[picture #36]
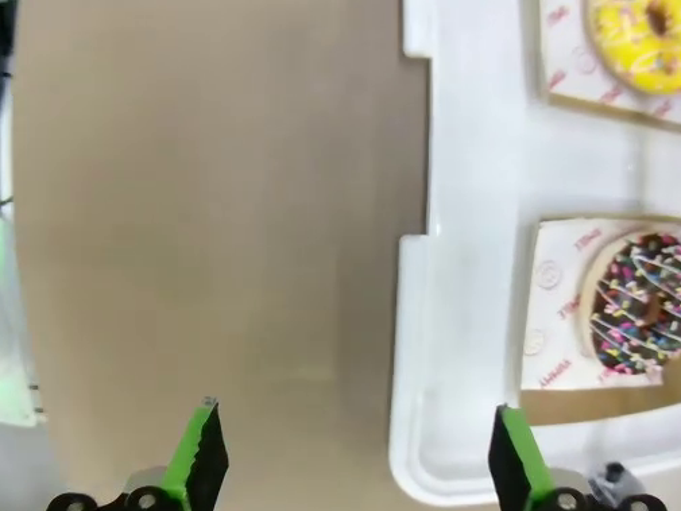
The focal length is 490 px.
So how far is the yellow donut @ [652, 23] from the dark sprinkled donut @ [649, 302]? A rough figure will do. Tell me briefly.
roughly 17 centimeters

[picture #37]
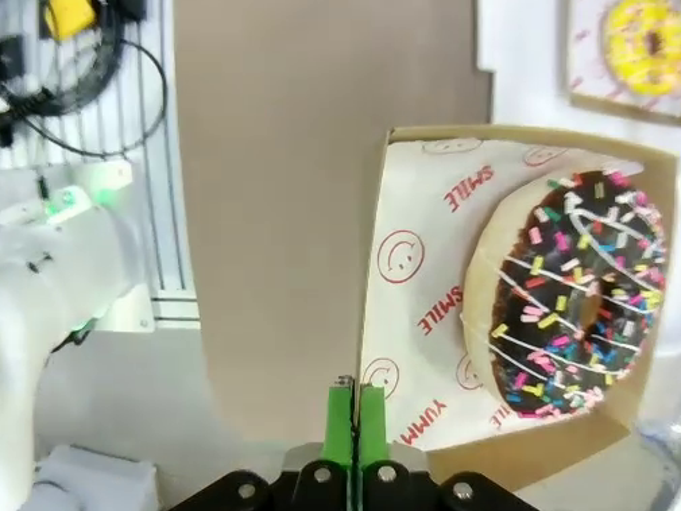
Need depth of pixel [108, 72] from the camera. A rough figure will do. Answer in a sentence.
It's roughly 51 centimeters from the lens.

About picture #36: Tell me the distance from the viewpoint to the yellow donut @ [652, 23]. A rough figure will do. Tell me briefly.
About 23 centimeters.

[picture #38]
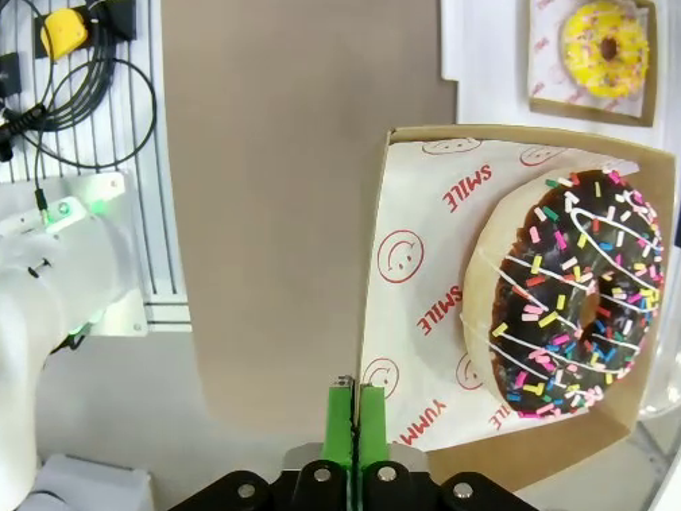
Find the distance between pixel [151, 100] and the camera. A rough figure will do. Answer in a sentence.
Its depth is about 57 centimeters.

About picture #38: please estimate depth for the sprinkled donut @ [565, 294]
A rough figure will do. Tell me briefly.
Looks like 14 centimeters.

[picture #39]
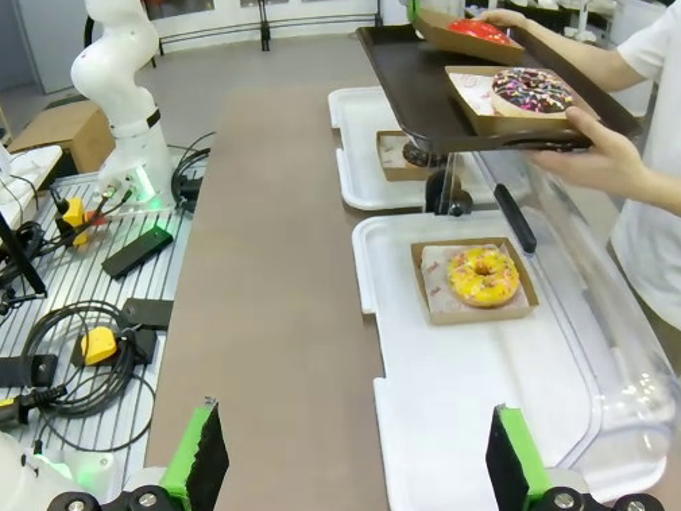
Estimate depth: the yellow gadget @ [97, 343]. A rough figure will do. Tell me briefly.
Estimated at 73 centimeters.

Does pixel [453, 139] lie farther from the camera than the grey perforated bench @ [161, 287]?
No

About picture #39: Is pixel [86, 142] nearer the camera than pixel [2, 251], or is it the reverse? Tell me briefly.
Pixel [2, 251], I think.

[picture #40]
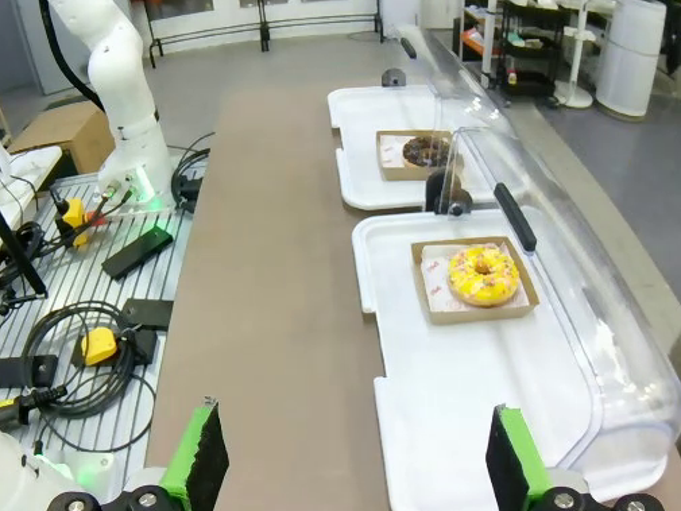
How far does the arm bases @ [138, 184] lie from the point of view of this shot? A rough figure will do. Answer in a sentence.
Its depth is about 103 centimeters.

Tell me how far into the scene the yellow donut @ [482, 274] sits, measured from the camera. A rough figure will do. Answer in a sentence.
I'd estimate 62 centimeters.

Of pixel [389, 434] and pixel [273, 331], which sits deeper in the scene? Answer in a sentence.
My answer is pixel [273, 331].

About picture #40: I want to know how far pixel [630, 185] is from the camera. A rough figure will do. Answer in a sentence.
That's 235 centimeters.

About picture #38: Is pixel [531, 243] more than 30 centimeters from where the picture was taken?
No

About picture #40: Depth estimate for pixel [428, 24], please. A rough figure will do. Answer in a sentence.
I'd estimate 423 centimeters.

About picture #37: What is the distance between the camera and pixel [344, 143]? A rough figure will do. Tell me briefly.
Somewhere near 41 centimeters.

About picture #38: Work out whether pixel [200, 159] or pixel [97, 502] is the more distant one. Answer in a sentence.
Pixel [97, 502], it's more distant.

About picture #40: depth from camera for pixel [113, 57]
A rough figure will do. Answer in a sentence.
It's 83 centimeters away.

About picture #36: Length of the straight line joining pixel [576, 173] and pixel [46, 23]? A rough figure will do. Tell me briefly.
approx 36 centimeters

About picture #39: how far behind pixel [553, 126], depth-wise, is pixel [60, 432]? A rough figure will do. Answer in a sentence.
The gap is 18 centimeters.

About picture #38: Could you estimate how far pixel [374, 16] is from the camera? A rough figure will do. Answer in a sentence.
The depth is 41 centimeters.

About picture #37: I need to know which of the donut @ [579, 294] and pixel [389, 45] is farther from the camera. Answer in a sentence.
Pixel [389, 45], it's more distant.

